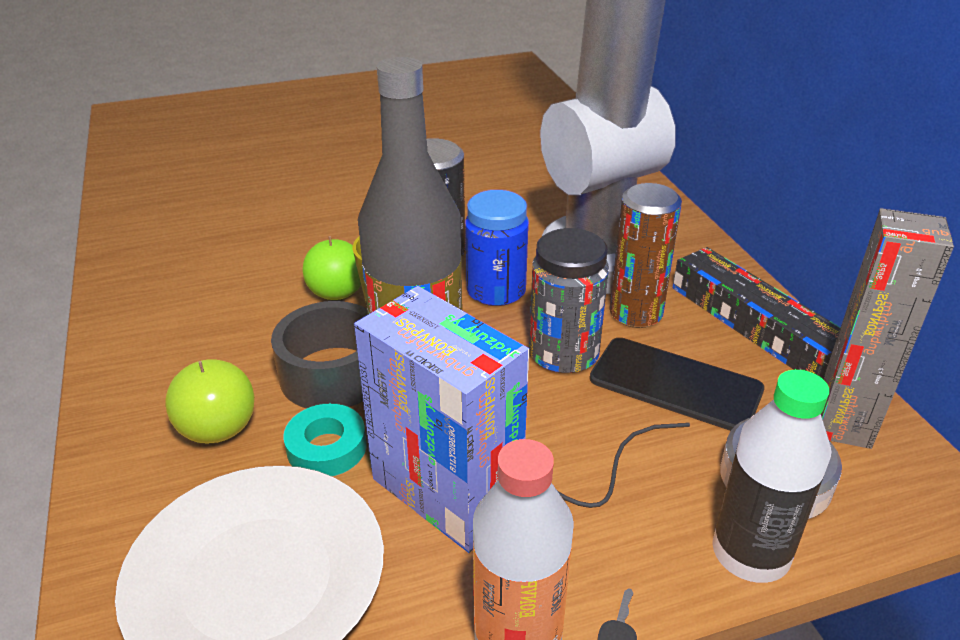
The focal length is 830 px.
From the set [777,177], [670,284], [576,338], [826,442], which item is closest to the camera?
[826,442]

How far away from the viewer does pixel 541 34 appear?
3.430 m

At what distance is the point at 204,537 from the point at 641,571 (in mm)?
317

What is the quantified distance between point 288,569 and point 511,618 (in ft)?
0.599

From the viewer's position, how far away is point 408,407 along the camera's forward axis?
0.565 m

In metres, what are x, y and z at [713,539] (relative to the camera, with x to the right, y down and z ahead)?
(0.170, 0.160, 0.609)

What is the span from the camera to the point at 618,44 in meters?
0.714

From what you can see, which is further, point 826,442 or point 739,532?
point 739,532

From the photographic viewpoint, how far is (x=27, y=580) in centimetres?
135.8

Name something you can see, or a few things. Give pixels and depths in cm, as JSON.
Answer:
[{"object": "bottle", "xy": [521, 549], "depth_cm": 45.5}, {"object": "jar", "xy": [496, 247], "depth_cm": 79.2}]

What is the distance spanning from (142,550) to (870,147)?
87.8 centimetres

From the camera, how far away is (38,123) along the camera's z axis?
9.049 feet

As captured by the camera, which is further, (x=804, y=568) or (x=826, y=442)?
(x=804, y=568)

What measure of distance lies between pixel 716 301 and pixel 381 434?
0.379 meters

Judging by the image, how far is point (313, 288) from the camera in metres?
0.826

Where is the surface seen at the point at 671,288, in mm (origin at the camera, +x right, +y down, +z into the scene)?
(199, -33, 865)

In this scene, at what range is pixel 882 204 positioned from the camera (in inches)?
38.49

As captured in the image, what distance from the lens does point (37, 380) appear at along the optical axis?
1746 mm
